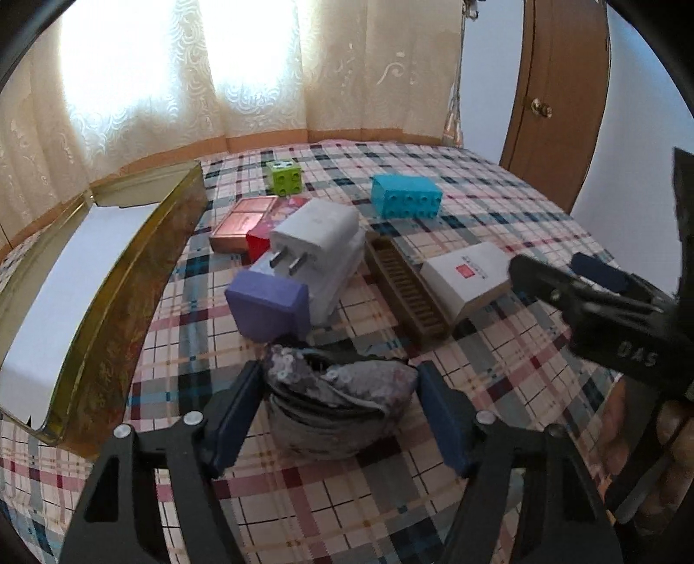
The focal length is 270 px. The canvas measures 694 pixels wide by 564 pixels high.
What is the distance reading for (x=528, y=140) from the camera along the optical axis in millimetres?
602

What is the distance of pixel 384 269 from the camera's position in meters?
0.173

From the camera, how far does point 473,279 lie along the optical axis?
0.508 feet

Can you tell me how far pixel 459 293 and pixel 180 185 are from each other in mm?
234

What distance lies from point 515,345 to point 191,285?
0.235m

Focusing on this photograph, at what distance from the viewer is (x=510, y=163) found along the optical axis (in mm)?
676

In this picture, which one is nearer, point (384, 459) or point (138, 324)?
point (384, 459)

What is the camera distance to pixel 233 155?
0.375 metres

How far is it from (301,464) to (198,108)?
1.561ft

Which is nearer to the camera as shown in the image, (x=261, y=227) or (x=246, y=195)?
(x=261, y=227)

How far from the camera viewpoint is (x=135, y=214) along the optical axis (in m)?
0.237

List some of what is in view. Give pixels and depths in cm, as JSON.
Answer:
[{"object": "grey sequined pouch", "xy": [333, 404], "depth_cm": 9.4}]

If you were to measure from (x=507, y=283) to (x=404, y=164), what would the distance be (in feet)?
0.938

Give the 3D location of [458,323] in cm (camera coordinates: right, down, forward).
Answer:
(7.9, 1.8, 16.3)

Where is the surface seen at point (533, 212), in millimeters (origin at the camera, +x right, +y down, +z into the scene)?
(296, -129, 310)

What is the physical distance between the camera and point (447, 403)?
0.265 ft

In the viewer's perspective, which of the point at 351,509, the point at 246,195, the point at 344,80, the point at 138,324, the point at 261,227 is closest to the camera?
the point at 351,509

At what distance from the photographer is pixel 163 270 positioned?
0.170 metres
